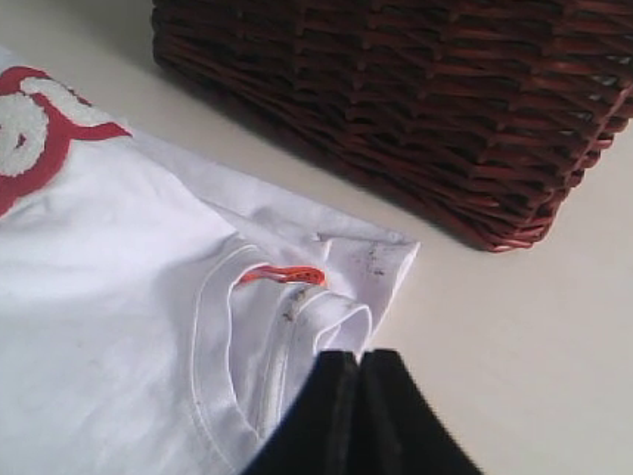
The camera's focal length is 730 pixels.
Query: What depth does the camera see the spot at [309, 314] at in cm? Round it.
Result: 33cm
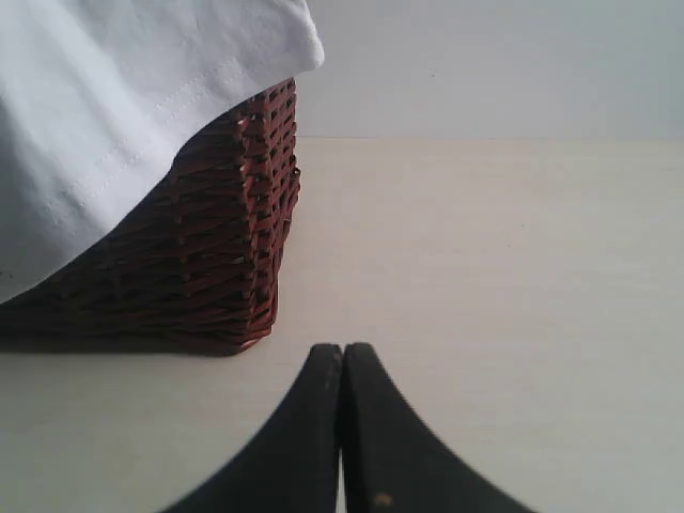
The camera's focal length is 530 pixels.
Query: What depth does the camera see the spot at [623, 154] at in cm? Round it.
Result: 61cm
